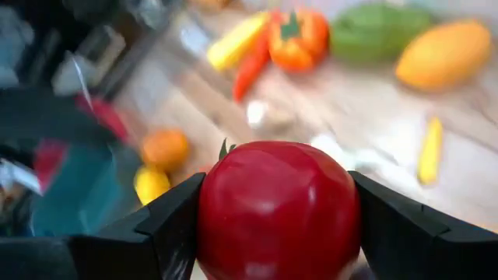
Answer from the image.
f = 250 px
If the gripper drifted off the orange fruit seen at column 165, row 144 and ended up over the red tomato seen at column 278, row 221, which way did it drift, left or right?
Right

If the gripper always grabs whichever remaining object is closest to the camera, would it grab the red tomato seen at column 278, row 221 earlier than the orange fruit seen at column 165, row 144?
Yes

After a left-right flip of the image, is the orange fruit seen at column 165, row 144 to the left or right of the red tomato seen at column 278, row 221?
Right

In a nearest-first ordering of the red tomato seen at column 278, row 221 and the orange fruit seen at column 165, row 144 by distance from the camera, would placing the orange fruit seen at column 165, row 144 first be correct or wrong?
Wrong

